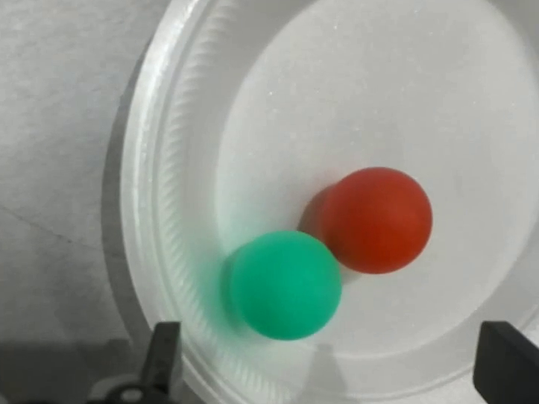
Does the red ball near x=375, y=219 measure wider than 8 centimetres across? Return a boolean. False
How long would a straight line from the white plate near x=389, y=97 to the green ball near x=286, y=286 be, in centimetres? 8.8 centimetres
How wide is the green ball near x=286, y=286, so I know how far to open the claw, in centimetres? 4.6 centimetres
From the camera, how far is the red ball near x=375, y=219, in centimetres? 19.3 centimetres
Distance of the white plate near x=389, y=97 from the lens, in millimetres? 214 millimetres
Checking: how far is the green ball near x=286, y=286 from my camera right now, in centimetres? 19.3 centimetres
